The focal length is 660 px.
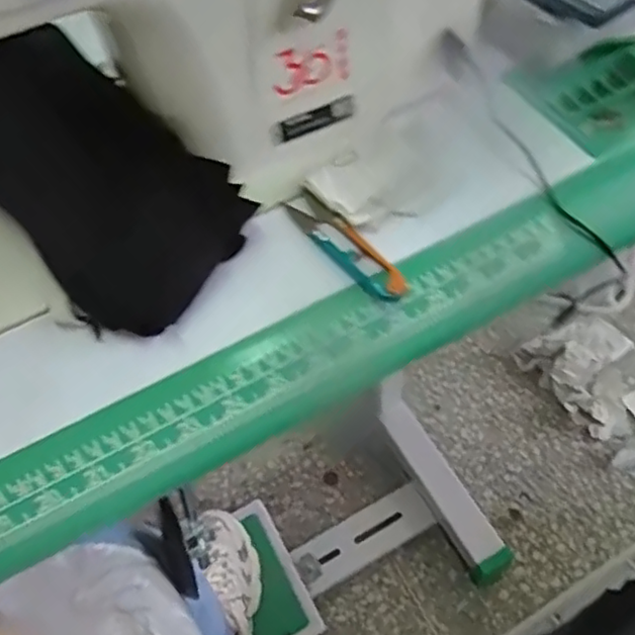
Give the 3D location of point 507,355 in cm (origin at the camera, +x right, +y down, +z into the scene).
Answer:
(34.3, 6.9, 118.7)

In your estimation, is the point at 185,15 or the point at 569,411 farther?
the point at 569,411

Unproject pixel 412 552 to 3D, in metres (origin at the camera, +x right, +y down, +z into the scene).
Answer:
(0.145, 0.361, 1.007)

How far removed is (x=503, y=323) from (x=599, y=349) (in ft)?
0.554

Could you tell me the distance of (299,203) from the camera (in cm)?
41.1

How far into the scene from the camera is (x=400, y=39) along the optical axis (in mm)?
397

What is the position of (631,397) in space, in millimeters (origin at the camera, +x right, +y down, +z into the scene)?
(529, 135, 1104)

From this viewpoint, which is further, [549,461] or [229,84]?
[549,461]

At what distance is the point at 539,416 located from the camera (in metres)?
1.113

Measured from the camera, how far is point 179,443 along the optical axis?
342mm

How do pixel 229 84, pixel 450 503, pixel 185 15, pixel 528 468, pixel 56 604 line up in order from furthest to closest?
1. pixel 528 468
2. pixel 450 503
3. pixel 56 604
4. pixel 229 84
5. pixel 185 15

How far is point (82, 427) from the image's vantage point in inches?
13.22

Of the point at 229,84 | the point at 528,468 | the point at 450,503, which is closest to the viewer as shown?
the point at 229,84

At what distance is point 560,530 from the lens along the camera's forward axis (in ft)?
3.308

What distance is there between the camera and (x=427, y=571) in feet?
3.254

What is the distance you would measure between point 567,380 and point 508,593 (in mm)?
354

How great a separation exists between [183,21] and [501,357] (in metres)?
0.971

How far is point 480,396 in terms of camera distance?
1144 mm

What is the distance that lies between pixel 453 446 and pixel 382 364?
77.4 cm

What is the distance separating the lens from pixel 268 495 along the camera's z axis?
3.581 ft

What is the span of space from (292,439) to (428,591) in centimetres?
32.2

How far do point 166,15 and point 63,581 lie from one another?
1.263ft

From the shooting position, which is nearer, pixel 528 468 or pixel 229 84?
pixel 229 84
